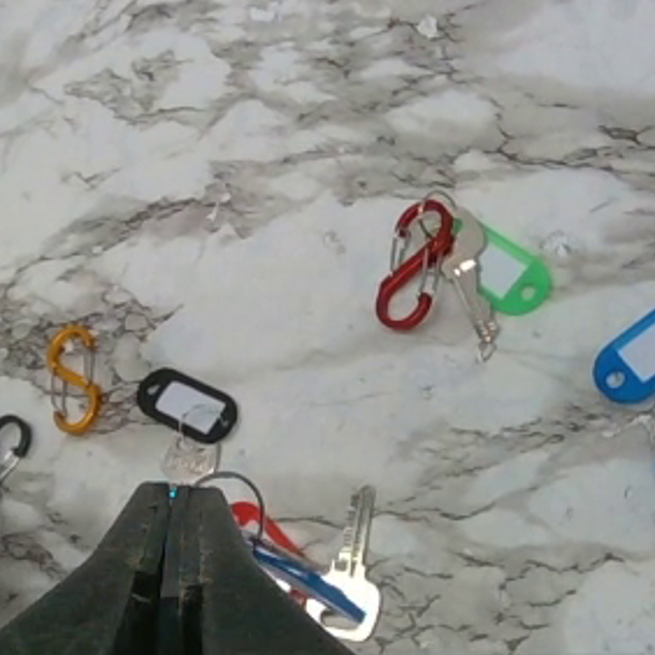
Prompt: in the frame, does the small silver key at (463,263) sit left or right of the orange carabiner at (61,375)?
A) right
B) left
Response: A

Prompt: I need the image direction: is the orange carabiner up or down from the small silver key at (463,263) in this shot?
A) up
B) down
Response: B

Prompt: Which side of the image should the green-tagged key at (516,279) move toward to become horizontally centred?
A) left
B) right
Response: A

Prompt: Is the green-tagged key at (516,279) narrower than 6 centimeters or not?
A) No
B) Yes
Response: B

